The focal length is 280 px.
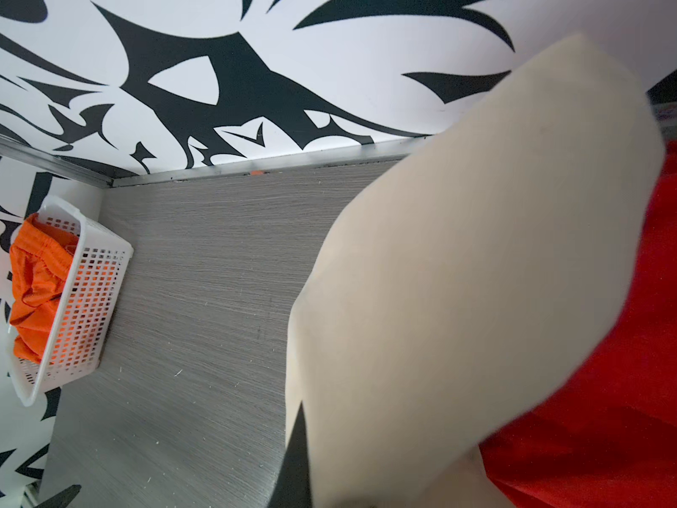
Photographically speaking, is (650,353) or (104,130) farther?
(104,130)

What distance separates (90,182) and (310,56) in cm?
77.8

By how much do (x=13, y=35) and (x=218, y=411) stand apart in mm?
499

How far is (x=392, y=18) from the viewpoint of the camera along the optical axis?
0.232 meters

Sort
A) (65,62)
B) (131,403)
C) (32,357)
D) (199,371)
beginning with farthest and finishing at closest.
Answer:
(32,357) > (131,403) > (199,371) > (65,62)

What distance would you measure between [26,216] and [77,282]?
1.029 ft

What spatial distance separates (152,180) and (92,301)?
0.280m

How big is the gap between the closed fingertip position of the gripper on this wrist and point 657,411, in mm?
249

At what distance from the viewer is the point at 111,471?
1.716 ft

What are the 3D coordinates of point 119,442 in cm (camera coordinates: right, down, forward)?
(-41.3, 33.4, 52.6)

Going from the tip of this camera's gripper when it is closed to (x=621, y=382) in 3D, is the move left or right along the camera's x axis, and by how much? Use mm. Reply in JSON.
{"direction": "right", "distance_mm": 209}

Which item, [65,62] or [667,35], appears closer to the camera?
[667,35]

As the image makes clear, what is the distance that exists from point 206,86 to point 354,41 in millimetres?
198

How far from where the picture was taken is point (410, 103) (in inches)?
12.50

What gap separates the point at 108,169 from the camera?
69.0 cm

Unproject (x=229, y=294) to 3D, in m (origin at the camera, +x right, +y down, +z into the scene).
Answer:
(-0.176, 0.061, 0.456)

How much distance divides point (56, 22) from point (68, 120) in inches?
10.46

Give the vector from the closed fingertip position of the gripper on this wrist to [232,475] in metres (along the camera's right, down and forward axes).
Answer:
(-0.145, 0.239, 0.299)

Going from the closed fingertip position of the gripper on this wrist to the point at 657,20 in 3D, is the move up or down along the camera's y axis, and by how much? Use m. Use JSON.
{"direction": "up", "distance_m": 0.202}

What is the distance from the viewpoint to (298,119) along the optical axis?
1.249ft

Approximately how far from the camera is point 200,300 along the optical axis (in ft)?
1.593

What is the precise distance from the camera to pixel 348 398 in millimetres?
82

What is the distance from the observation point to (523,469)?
0.213m

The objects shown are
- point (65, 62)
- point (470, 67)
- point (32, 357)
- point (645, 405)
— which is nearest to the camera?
point (645, 405)

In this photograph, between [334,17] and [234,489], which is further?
[234,489]

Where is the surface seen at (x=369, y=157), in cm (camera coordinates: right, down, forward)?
(4.1, -12.3, 39.0)

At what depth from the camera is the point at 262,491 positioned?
36.7 centimetres
